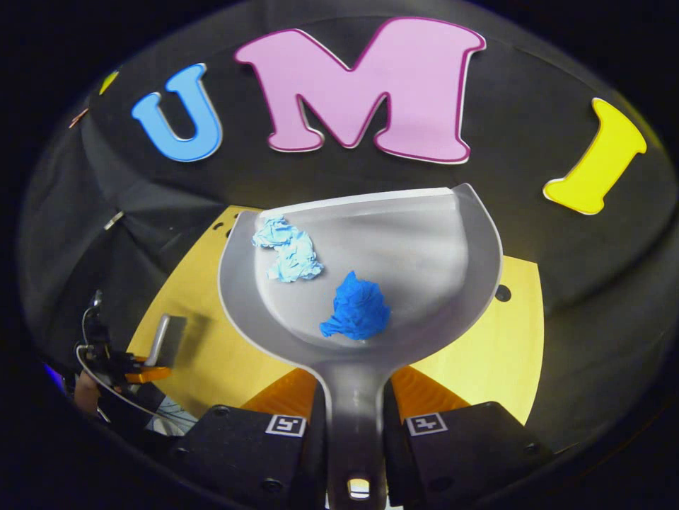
more distant: the surface at (x=515, y=194) or the surface at (x=182, y=302):
surface at (x=182, y=302)
the surface at (x=165, y=214) vs the surface at (x=330, y=318) nearer:
surface at (x=330, y=318)
the surface at (x=228, y=291) depth from viewpoint (centimeters):
14.8
real distance the surface at (x=228, y=291) to the surface at (x=330, y=318) (centimeters):
7.7
measured depth of the surface at (x=315, y=234) (centimeters):
18.7
camera depth of the surface at (x=232, y=159) (centimeters):
45.5
the surface at (x=232, y=159) ↔ the surface at (x=182, y=302) distance (centimeters):
47.3
